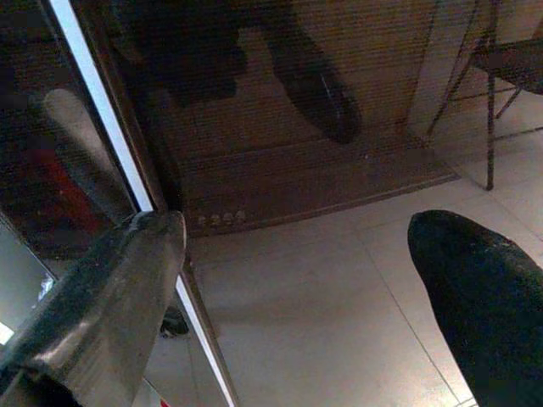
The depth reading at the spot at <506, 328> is 6.4 centimeters.
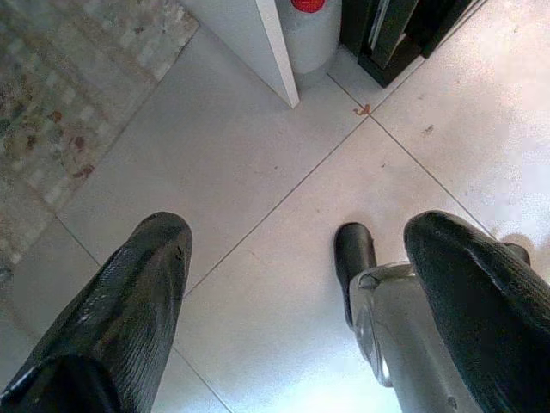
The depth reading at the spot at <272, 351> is 65.8 centimeters.
